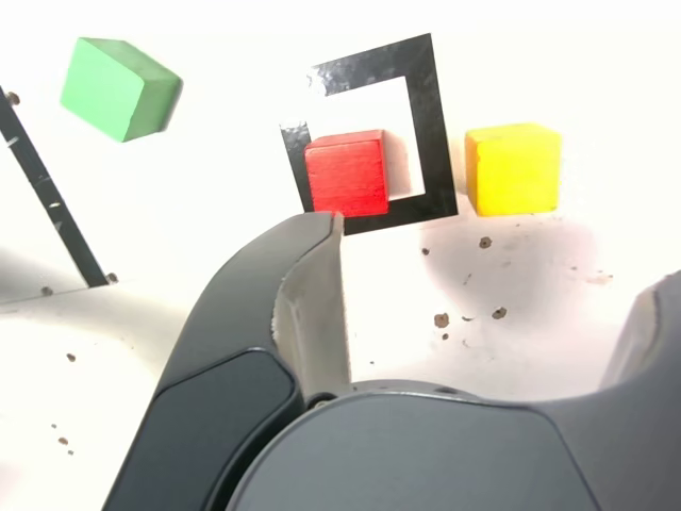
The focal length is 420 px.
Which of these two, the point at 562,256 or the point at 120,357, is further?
the point at 120,357

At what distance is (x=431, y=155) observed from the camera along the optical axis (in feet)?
0.824

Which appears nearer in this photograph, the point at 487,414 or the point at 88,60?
the point at 487,414

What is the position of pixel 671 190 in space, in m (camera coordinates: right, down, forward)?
(0.196, -0.039, 0.241)

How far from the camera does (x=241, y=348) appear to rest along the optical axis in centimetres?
7.5

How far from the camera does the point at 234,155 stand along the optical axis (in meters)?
0.266

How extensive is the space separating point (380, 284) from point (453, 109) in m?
0.124

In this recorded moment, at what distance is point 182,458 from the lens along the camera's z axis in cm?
6.0

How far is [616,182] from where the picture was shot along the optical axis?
243 millimetres

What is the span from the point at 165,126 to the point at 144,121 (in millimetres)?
26

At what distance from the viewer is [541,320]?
0.946ft

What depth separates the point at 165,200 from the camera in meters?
0.287

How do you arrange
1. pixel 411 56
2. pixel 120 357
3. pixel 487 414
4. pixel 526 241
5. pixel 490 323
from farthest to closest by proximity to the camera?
1. pixel 120 357
2. pixel 490 323
3. pixel 526 241
4. pixel 411 56
5. pixel 487 414

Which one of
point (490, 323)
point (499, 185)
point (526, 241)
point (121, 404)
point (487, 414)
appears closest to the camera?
point (487, 414)

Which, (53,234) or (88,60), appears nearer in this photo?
(88,60)

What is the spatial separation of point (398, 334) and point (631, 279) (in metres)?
0.158

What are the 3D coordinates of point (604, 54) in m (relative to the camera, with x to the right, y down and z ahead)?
(0.141, -0.106, 0.217)

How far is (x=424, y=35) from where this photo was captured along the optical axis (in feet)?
0.737

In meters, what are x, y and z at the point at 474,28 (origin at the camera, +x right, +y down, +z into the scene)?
(0.073, -0.122, 0.220)

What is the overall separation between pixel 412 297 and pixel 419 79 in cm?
14.3

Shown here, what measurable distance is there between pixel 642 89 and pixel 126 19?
293 mm

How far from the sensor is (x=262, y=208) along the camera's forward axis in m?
0.280

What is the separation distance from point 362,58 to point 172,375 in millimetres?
213
